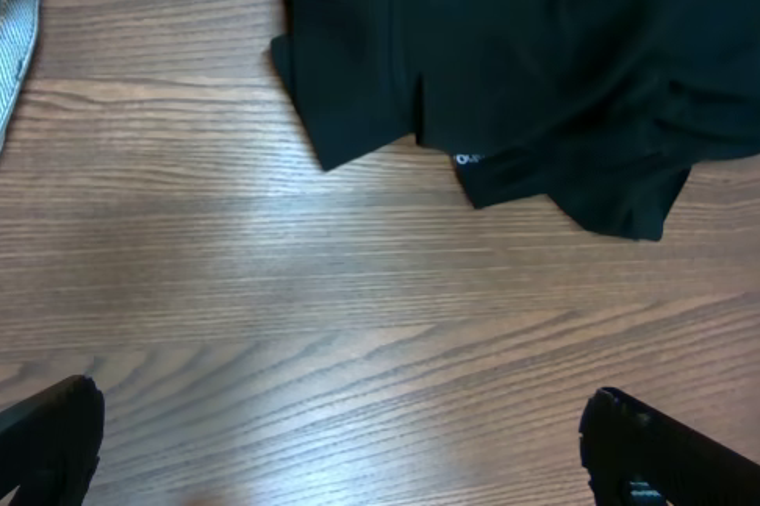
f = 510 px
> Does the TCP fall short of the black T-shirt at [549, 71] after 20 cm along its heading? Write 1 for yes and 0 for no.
1
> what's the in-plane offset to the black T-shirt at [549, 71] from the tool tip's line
Translate 14.2 cm to the right and 1.4 cm up.
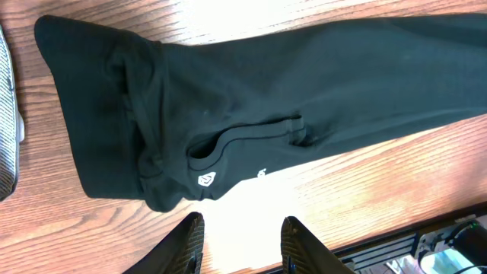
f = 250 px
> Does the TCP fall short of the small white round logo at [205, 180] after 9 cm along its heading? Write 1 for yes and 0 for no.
1
